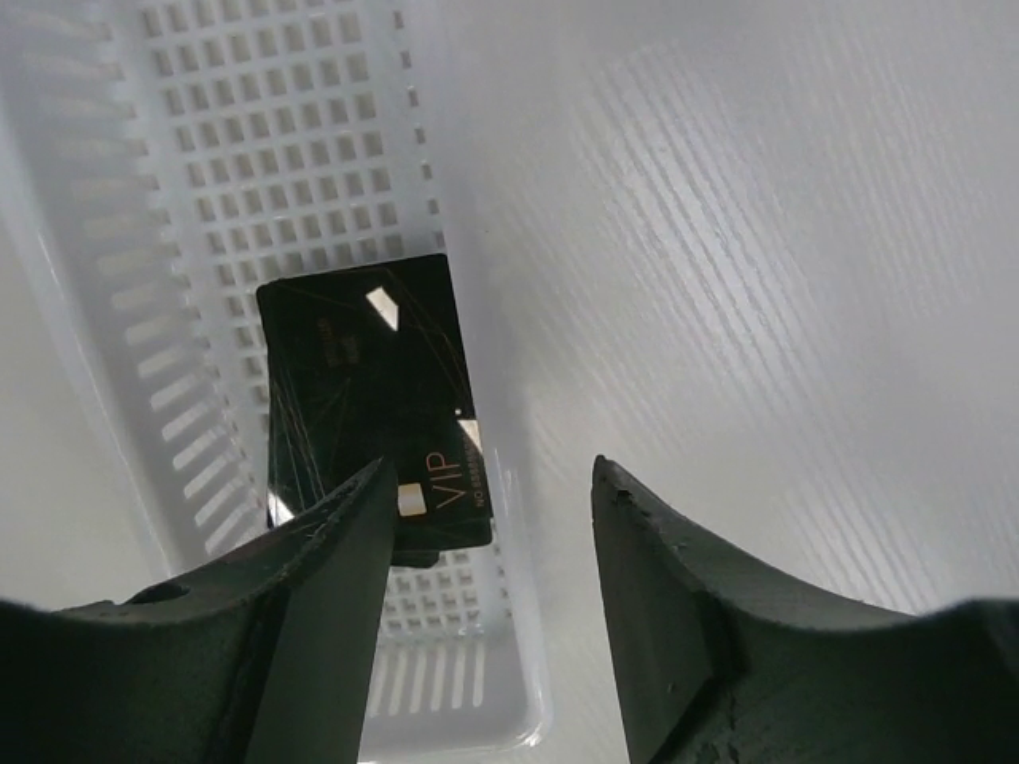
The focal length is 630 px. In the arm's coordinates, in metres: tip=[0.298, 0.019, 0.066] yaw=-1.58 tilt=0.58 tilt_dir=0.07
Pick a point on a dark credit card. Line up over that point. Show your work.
Dark credit card: at (370, 382)
Where the gripper would land: (503, 399)
Error right in the image ≈ -0.040 m
Error up in the image ≈ 0.009 m
Image right, in the arm's axes = (cos(yaw), sin(yaw)) = (cos(-1.58), sin(-1.58)) = (-0.009, -1.000)
Image up, in the arm's axes = (-sin(yaw), cos(yaw)) = (1.000, -0.009)
Move = error right · image right + error up · image up = -0.040 · (-0.009, -1.000) + 0.009 · (1.000, -0.009) = (0.009, 0.040) m
Goal = tip + move = (0.298, 0.019) + (0.009, 0.040) = (0.307, 0.059) m
Length of the move = √(0.009² + 0.040²) = 0.041 m
Lined up before the move (within 0.02 m)? 0.041 ≥ 0.02, so no
